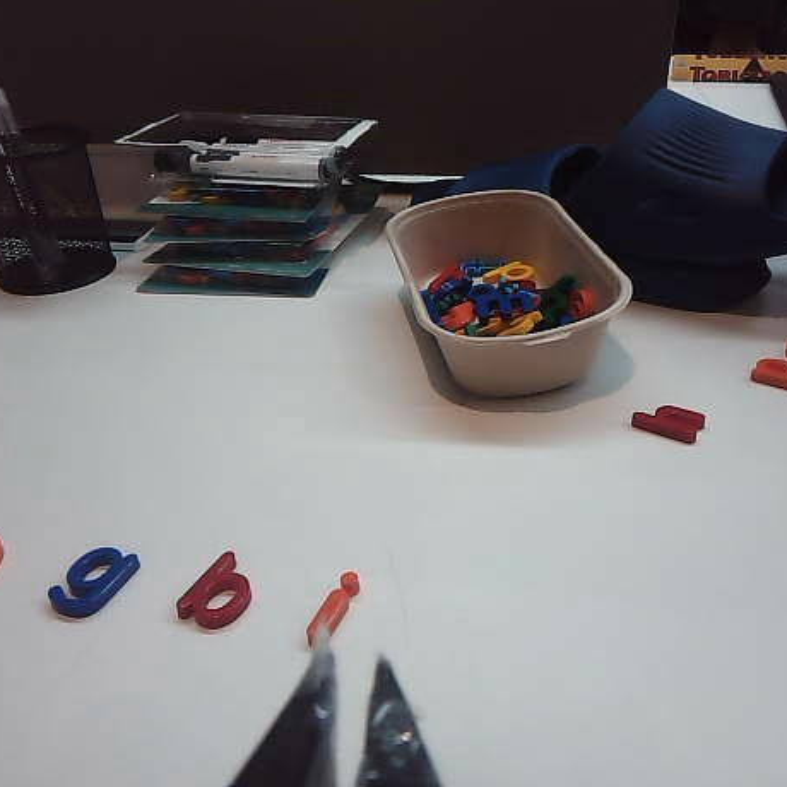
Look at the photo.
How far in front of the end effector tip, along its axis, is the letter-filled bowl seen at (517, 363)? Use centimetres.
approximately 27.6 centimeters
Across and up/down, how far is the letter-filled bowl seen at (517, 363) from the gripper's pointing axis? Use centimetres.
right 5.1 centimeters, down 11.9 centimeters
